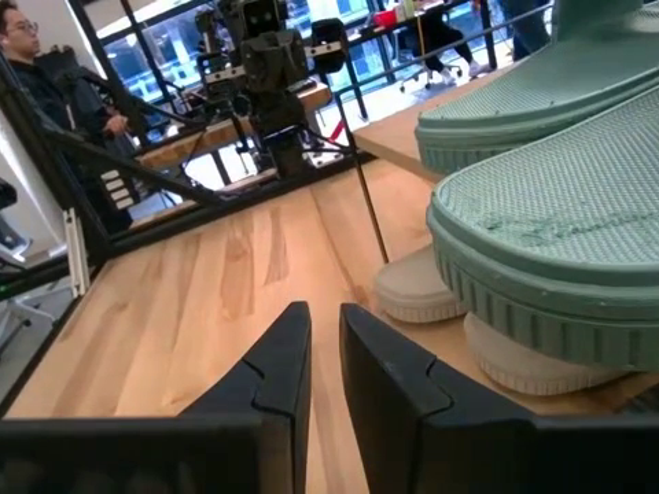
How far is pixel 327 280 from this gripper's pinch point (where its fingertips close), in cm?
33.9

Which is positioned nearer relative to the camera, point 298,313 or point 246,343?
point 298,313

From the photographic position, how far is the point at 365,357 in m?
0.085

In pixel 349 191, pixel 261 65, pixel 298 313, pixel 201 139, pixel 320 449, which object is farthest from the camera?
pixel 201 139

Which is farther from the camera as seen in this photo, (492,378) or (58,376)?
(58,376)

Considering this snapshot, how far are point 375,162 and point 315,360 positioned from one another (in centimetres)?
43.9

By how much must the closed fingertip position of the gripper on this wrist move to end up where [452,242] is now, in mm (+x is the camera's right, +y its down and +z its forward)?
(38, -20, 38)

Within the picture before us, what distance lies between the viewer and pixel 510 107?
0.656 feet

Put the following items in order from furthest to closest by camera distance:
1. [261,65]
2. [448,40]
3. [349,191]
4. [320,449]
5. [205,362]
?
[448,40]
[349,191]
[261,65]
[205,362]
[320,449]

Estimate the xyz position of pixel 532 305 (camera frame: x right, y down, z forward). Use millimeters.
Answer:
(57, 16, 130)

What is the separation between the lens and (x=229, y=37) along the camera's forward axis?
0.529 metres

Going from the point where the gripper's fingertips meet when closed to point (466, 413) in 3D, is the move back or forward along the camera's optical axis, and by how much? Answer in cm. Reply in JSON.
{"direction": "back", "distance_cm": 4.8}

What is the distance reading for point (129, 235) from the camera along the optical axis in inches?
29.63

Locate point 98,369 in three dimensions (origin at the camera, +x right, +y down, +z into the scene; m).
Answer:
(-0.233, 0.124, 0.430)

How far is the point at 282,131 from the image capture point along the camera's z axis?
705mm

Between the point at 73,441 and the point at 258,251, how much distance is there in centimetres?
53.3

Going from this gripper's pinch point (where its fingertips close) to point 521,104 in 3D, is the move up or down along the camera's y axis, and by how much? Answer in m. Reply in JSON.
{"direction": "up", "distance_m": 0.080}

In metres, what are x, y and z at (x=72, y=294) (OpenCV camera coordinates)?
(-0.387, 0.071, 0.640)

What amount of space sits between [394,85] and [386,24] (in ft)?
1.808

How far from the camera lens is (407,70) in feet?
14.100

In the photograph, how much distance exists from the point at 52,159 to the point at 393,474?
73.3 cm

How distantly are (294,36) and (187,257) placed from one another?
1.063 feet

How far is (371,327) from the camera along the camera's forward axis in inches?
3.60

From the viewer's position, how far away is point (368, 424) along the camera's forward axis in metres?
0.084

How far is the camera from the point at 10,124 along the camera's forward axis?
61.0cm

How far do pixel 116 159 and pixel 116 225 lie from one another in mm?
128
